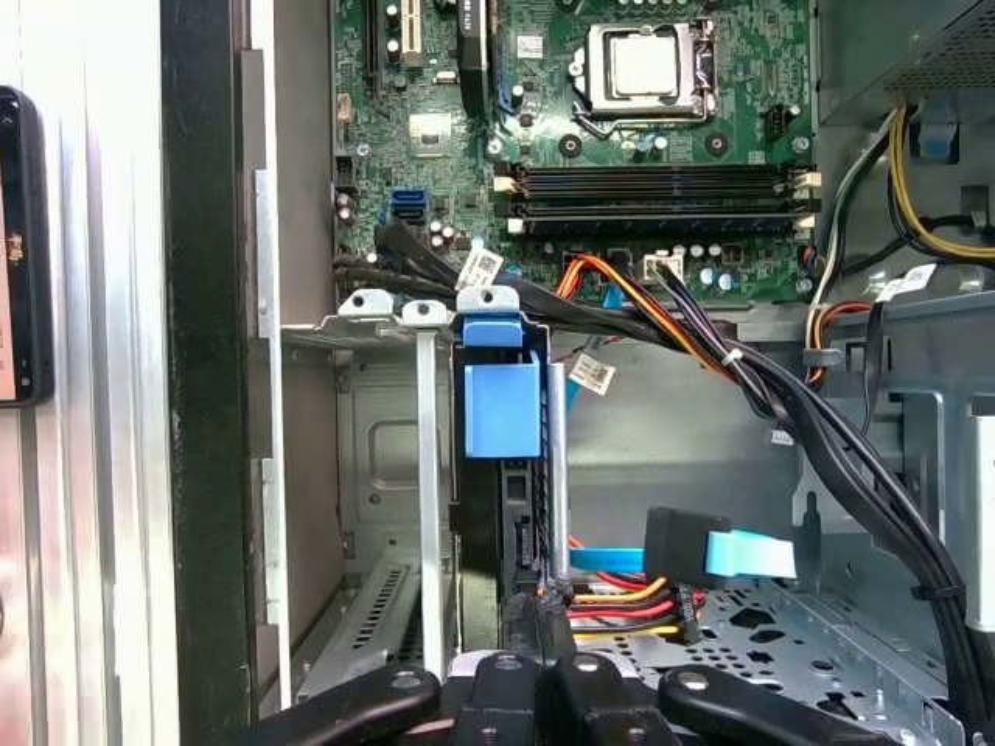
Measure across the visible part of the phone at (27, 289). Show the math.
Real size ~ 16.2 cm
Opposite edges: (27, 98), (27, 406)
Size in the image = 406 - 98 = 308 px
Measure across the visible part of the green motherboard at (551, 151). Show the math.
Real size ~ 24.3 cm
Opposite edges: (335, 151), (810, 151)
Size in the image = 810 - 335 = 475 px
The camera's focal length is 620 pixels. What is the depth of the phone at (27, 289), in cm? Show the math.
Distance from the camera = focal length * real size / size in the image = 620 * 16.2 / 308 = 32.6 cm
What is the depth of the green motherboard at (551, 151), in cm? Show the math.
Distance from the camera = focal length * real size / size in the image = 620 * 24.3 / 475 = 31.7 cm
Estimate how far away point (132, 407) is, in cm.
33.1
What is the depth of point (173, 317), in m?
0.155
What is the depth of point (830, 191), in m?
0.321
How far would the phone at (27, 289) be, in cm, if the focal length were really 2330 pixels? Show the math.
Distance from the camera = focal length * real size / size in the image = 2330 * 16.2 / 308 = 122.6 cm
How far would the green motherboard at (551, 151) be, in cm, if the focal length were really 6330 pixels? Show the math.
Distance from the camera = focal length * real size / size in the image = 6330 * 24.3 / 475 = 323.8 cm
